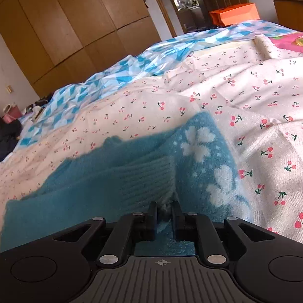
the ribbed sleeve cuff @ (148,180) / pixel (42,70) distance: 234.9 cm
direct distance pixel (138,152)–pixel (288,173): 18.3 cm
depth at pixel (42,70): 182.1 cm
range to the ribbed sleeve cuff @ (148,180): 19.0 cm
camera depth of pixel (158,97): 32.8 cm
depth at pixel (86,171): 27.7 cm
